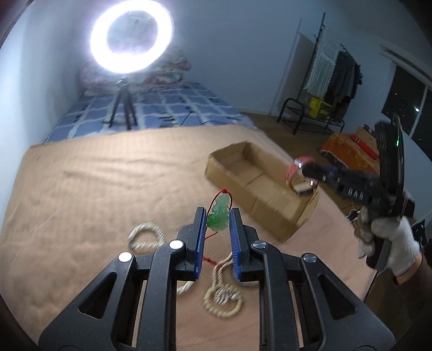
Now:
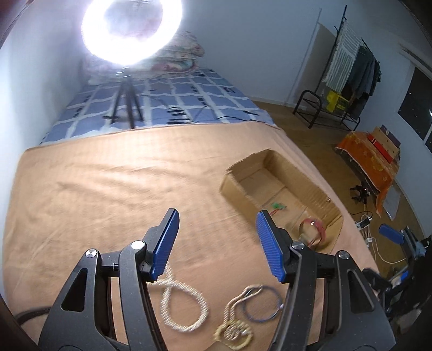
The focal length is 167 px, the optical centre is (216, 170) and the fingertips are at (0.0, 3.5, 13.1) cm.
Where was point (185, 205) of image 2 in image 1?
[176, 186]
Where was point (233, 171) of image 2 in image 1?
[214, 155]
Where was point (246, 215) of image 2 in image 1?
[227, 190]
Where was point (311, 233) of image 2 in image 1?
[288, 210]
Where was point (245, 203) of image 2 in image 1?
[225, 180]
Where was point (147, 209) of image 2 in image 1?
[143, 189]
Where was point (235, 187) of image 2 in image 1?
[216, 166]
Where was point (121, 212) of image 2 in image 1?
[120, 192]
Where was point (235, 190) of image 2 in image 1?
[216, 169]
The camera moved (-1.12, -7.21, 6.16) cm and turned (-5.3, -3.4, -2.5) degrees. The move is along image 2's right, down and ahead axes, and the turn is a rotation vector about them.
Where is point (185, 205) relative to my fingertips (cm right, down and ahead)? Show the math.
In image 1: (176, 186)
Lens distortion: small
With the camera's turn undone = (176, 186) rotated by (5.3, 3.4, 2.5) degrees = (186, 169)
Shift in y = 169 − 205 = -36 px
Pixels from centre = 169 − 170 = -1 px
Depth = (focal length × move down − pixels from centre × move ahead) / shift = (167 × (-7.21) − (-1) × 6.16) / (-36) = (-1204.07 − (-6.16)) / (-36) = -1197.91 / (-36) = 33.3 cm
Right of the camera ≈ -6.3 cm
Down from the camera ≈ 7.0 cm
From the fingertips = (right, down, depth) − fingertips = (-6.3, 7.0, 33.3) − (0.0, 3.5, 13.1) = (-6.3, 3.5, 20.2) cm
Between the fingers? no
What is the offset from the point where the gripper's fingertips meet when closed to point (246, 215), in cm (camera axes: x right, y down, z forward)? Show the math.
In image 1: (227, 190)
Lens distortion: small
With the camera's turn undone = (227, 190) rotated by (5.3, 3.4, 2.5) degrees = (236, 175)
Shift in y = 175 − 215 = -40 px
Pixels from centre = 175 − 170 = 5 px
Depth = (focal length × move down − pixels from centre × move ahead) / shift = (167 × (-7.21) − 5 × 6.16) / (-40) = (-1204.07 − 30.8) / (-40) = -1234.87 / (-40) = 30.9 cm
Right of the camera ≈ 5.7 cm
Down from the camera ≈ 8.5 cm
From the fingertips = (right, down, depth) − fingertips = (5.7, 8.5, 30.9) − (0.0, 3.5, 13.1) = (5.7, 5.0, 17.8) cm
Between the fingers? no
